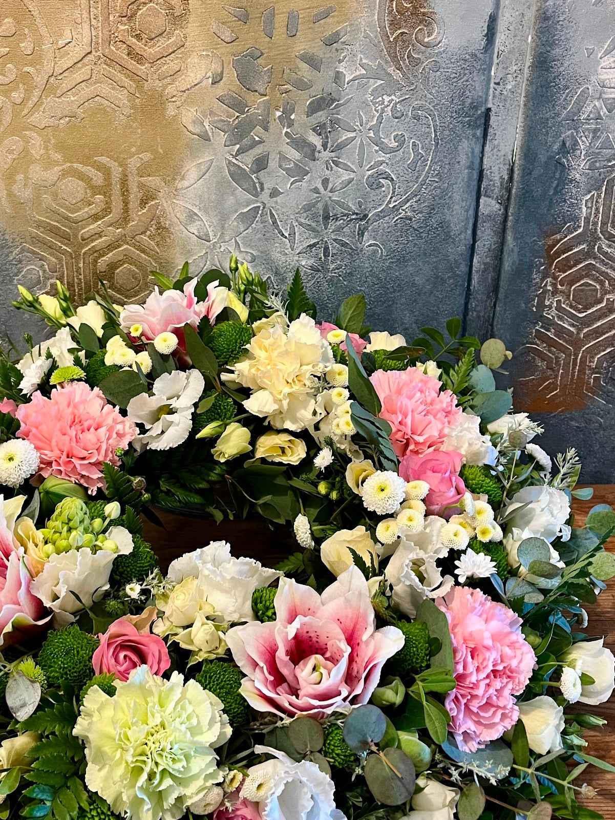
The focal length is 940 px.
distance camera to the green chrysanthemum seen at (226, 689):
48.3 centimetres
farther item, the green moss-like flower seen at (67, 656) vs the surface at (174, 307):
the surface at (174, 307)
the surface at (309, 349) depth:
59.9 centimetres
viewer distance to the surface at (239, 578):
50.5 centimetres
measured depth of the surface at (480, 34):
70.6 centimetres
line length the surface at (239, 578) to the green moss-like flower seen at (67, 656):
9.7 centimetres
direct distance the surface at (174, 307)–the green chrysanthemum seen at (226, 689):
25.6 centimetres
